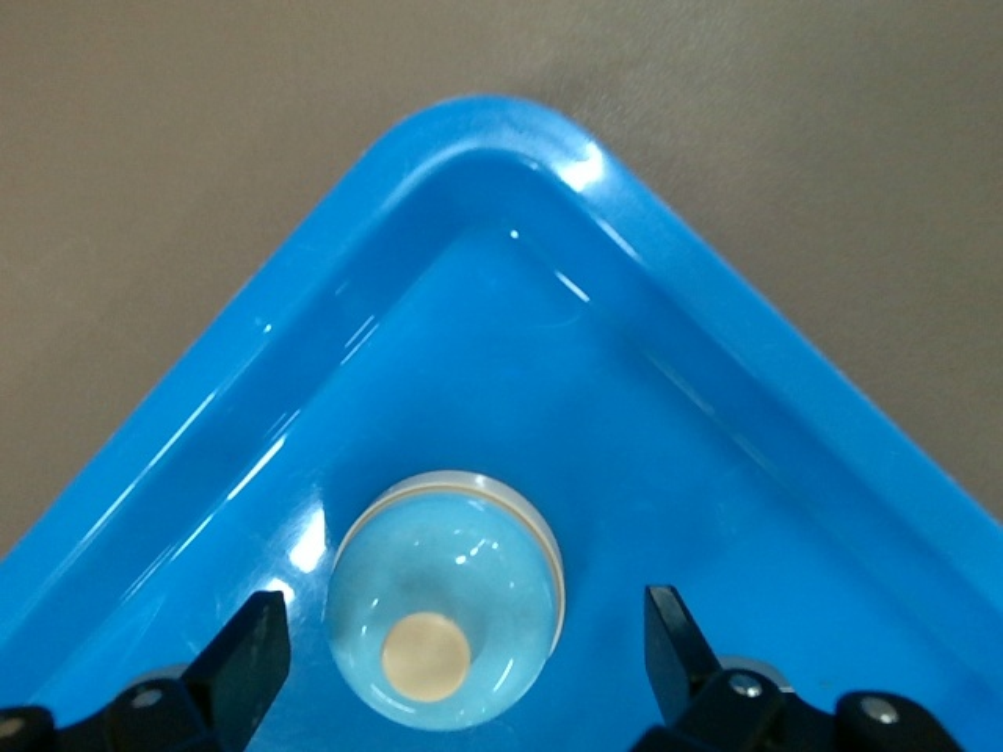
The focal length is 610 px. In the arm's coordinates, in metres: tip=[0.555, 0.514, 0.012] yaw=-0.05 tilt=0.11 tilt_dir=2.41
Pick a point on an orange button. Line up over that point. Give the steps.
Orange button: pixel (425, 657)
Spot straight below the gripper: (465, 599)
Gap right in the picture: about -0.005 m
Gap up in the picture: about 0.001 m
Picture right, in the arm's axes = (cos(yaw), sin(yaw)) = (cos(-0.05), sin(-0.05)) = (0.999, -0.050)
Picture up, in the arm's axes = (-sin(yaw), cos(yaw)) = (0.050, 0.999)
Move = gap right * picture right + gap up * picture up = -0.005 * (0.999, -0.050) + 0.001 * (0.050, 0.999) = (-0.005, 0.001) m
Goal = tip + move = (0.555, 0.514) + (-0.005, 0.001) = (0.550, 0.515) m
Distance to move = sqrt((-0.005)^2 + 0.001^2) = 0.005 m
Lined up already (within 0.02 m)? 0.005 < 0.02, so yes
